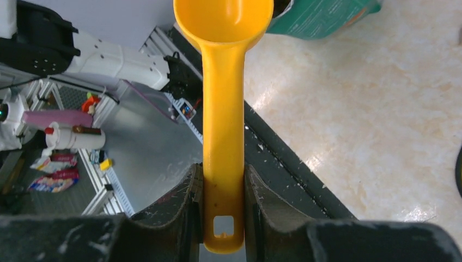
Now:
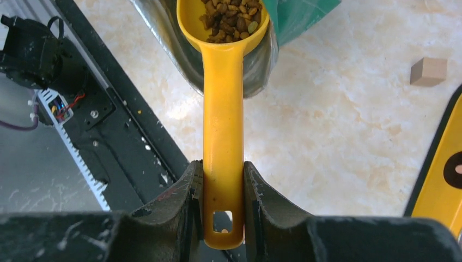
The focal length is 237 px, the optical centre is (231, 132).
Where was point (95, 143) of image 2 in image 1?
hidden
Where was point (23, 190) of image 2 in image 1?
[173, 163]
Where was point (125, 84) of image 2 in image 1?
hidden
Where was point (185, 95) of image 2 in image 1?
[267, 87]
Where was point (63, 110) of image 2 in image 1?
[189, 111]
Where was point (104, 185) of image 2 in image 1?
hidden
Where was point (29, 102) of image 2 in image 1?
[169, 109]
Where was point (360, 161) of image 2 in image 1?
[413, 116]
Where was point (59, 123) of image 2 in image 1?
[188, 119]
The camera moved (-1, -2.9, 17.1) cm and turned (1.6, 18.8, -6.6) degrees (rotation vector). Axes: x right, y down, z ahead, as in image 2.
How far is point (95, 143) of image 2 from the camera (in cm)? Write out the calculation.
Same point in image 1: hidden, so can't triangulate
Estimated depth ~ 42.0 cm
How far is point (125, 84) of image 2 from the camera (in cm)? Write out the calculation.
Same point in image 1: hidden, so can't triangulate
Estimated depth ~ 44.8 cm
